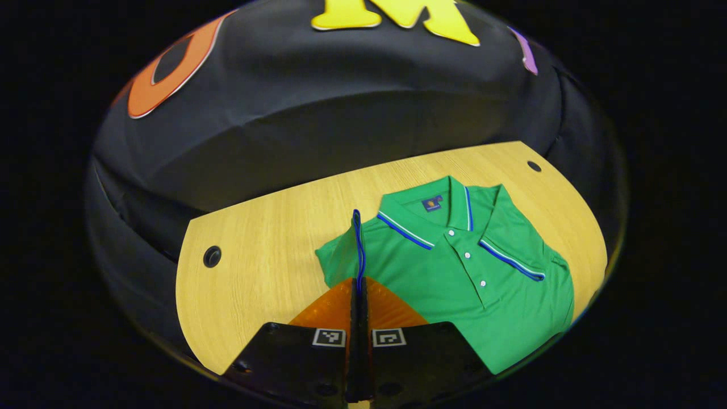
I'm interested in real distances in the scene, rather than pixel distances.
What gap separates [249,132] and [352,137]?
0.610ft

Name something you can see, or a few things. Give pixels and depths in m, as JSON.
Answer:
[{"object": "wooden table", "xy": [267, 250], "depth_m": 0.256}, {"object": "green polo shirt", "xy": [454, 278], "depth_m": 0.194}]

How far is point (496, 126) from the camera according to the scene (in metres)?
0.331

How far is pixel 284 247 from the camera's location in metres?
0.256

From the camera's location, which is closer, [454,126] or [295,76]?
[295,76]

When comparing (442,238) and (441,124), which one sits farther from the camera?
(441,124)

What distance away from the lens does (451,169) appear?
1.114 ft

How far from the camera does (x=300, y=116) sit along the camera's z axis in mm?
247

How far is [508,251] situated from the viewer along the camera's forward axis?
195 mm

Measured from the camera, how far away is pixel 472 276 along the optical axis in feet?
0.618

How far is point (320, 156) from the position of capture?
0.323 meters

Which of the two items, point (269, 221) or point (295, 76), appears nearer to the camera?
point (295, 76)

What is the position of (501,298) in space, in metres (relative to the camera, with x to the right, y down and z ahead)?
(0.179, 0.130, 0.153)

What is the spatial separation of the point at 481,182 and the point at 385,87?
27.3 cm

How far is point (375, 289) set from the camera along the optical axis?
0.119 meters

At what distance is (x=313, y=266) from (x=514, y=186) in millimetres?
424

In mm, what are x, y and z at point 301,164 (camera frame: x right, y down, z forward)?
(-116, -97, 325)

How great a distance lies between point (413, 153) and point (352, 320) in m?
0.374
